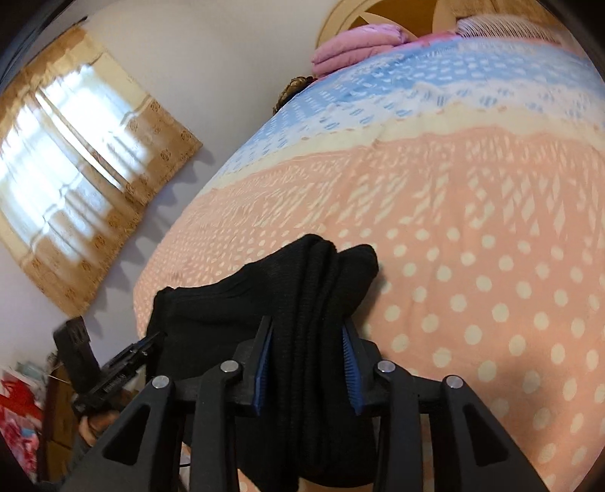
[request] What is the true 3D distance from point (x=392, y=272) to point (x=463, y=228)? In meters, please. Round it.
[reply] ~0.06 meters
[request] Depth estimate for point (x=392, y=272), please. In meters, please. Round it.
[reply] ~0.14 meters
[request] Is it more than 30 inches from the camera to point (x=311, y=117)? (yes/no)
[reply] no
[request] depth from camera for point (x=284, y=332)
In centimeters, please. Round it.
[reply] ~10 centimeters
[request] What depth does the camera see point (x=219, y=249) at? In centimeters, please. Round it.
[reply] ~33 centimeters
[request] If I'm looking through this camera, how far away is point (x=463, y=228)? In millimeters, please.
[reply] ~121 millimeters
